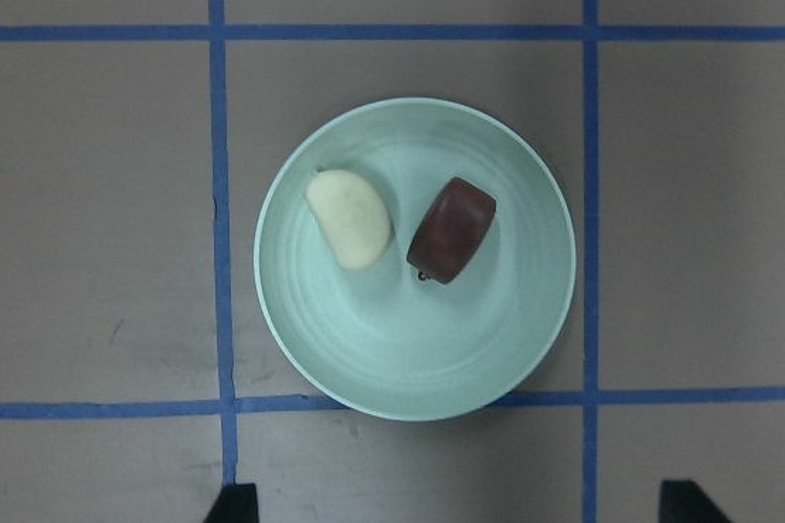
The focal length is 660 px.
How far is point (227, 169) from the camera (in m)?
0.427
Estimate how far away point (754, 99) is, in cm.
43.8
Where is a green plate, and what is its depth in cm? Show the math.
Location: (401, 347)
Endpoints: (414, 98), (414, 420)
Size in pixels = 420 − 98 = 322 px
Actual size ≈ 20.2 cm
Distance = focal length × actual size / size in pixels = 660 × 20.2 / 322 = 41.4 cm
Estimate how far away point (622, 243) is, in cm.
44.0
